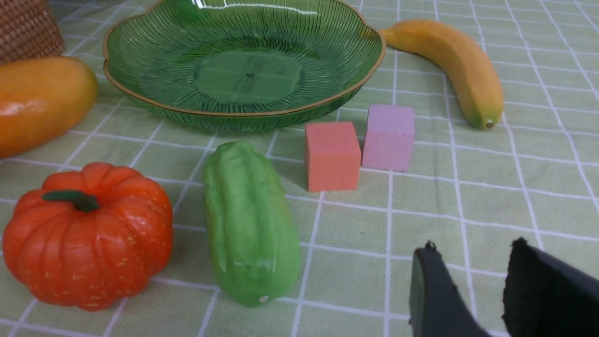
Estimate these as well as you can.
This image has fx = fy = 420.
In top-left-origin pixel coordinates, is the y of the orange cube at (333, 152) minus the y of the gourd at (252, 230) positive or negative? Negative.
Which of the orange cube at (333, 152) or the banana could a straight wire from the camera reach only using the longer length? The banana.
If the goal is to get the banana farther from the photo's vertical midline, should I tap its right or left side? Left.
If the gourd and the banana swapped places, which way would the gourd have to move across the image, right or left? Right.
